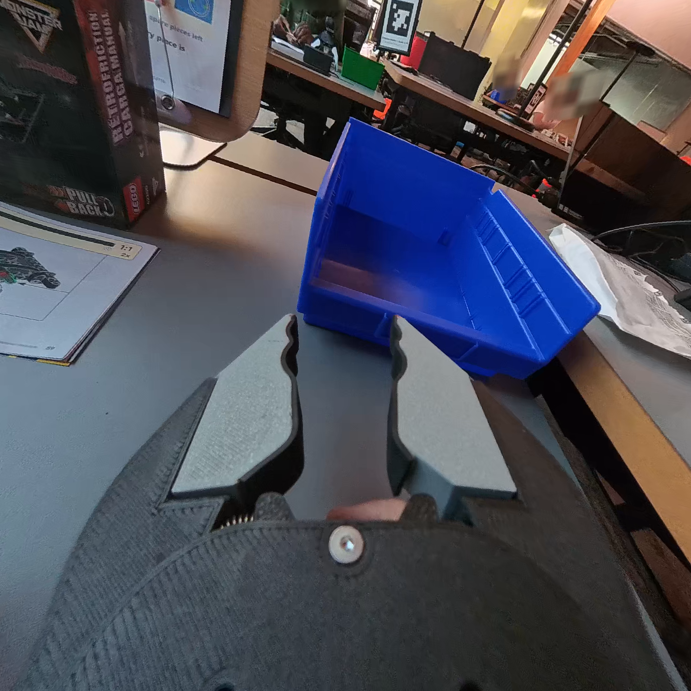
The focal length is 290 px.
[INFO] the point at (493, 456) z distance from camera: 2.7in
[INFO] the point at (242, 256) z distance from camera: 10.9in
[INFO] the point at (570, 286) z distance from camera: 9.1in
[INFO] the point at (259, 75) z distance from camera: 11.5in
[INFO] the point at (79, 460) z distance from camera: 5.4in
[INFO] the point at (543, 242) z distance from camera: 10.8in
